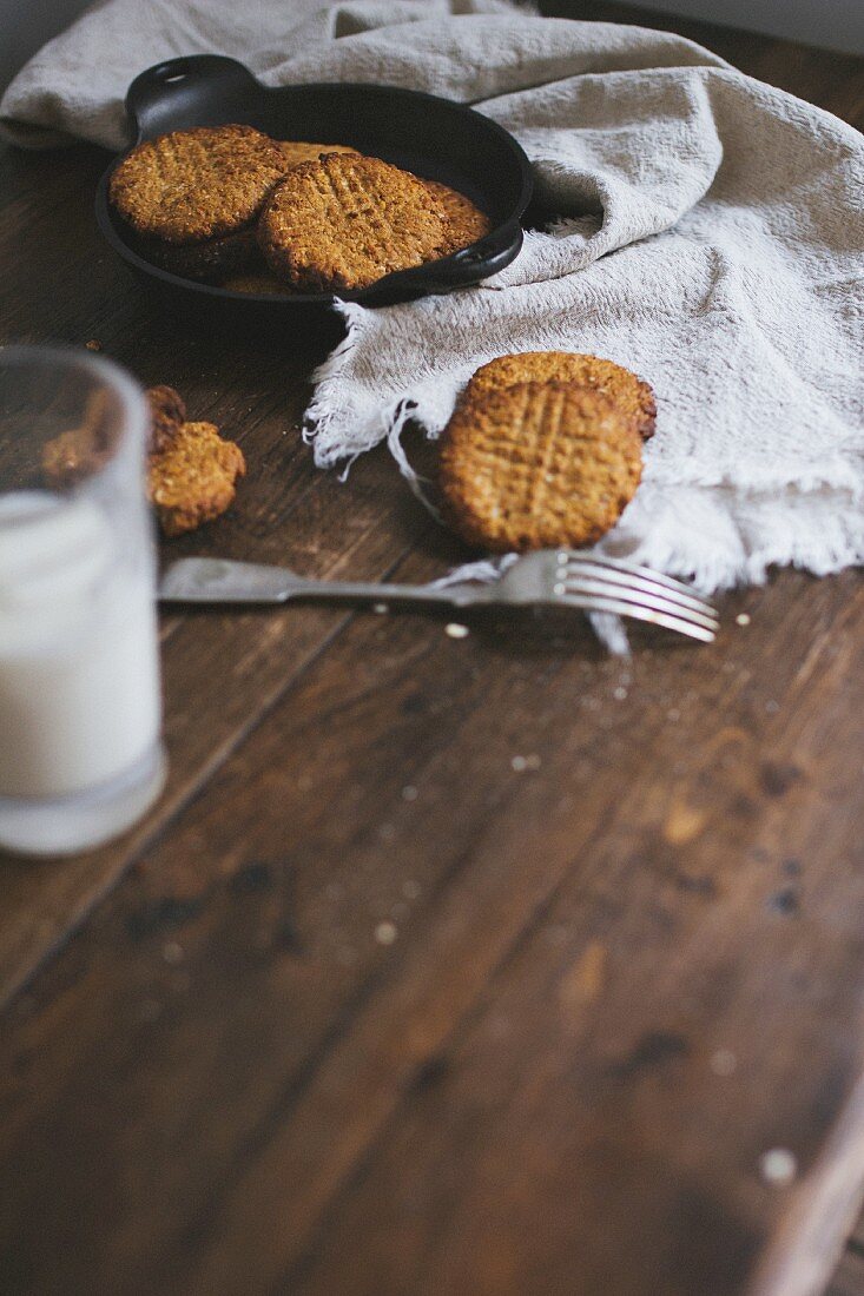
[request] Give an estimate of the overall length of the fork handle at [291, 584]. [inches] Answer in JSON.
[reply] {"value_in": 4.2}
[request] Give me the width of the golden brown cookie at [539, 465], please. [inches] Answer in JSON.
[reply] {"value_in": 2.7}
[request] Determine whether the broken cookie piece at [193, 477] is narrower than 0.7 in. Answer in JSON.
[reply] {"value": false}
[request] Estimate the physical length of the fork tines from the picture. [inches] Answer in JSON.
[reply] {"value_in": 2.2}
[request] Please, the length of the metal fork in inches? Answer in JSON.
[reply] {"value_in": 7.2}
